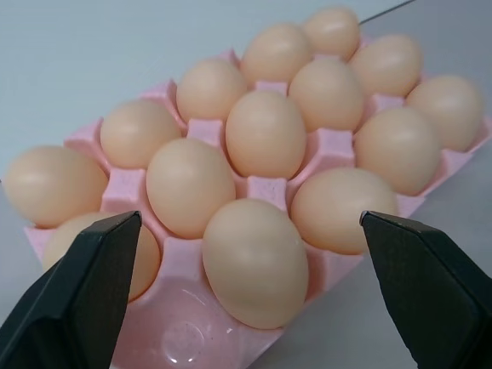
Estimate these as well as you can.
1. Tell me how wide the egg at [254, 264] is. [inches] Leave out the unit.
1.5
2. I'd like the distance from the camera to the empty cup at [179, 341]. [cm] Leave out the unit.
14.0
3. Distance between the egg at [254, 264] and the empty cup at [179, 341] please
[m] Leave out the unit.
0.052
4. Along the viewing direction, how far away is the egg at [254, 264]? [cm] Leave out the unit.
11.5
